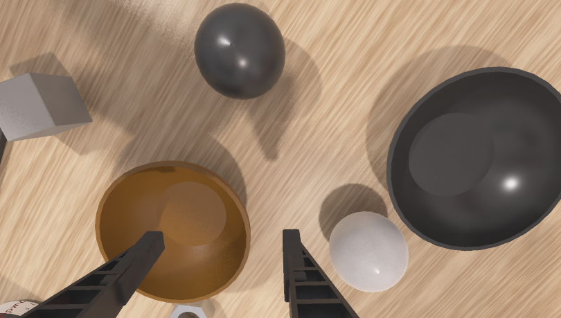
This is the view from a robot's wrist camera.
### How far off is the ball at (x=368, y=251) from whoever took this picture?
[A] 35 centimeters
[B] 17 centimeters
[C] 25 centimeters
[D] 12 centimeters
B

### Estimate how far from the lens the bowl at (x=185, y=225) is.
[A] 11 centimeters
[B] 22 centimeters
B

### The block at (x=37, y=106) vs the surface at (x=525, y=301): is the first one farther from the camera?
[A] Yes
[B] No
B

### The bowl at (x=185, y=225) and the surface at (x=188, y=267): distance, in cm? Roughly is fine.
3 centimeters

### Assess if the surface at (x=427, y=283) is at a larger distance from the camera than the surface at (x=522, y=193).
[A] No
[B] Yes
B

